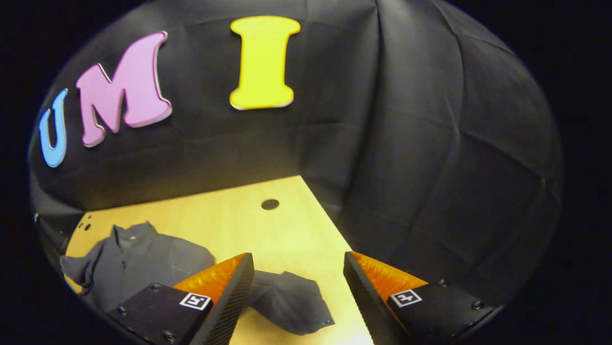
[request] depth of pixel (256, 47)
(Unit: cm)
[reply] Around 30.5 centimetres
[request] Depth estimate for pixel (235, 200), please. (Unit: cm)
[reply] Around 50.1 centimetres
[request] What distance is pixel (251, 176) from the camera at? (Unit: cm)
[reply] Around 55.3 centimetres
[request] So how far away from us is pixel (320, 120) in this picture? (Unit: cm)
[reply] Around 50.1 centimetres
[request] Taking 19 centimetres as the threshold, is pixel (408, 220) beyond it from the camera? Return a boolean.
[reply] True
